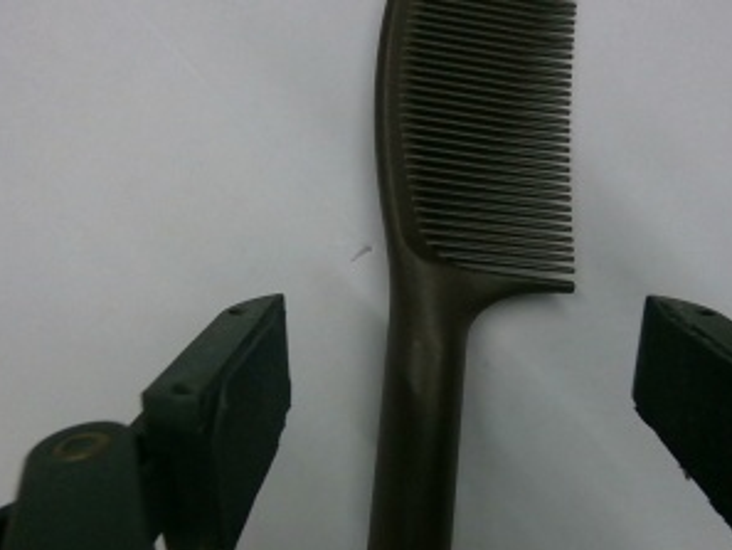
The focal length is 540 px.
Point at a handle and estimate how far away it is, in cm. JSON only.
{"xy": [415, 482], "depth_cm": 12.0}
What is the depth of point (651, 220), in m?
0.142
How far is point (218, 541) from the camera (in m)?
0.068
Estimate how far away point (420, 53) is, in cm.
14.0
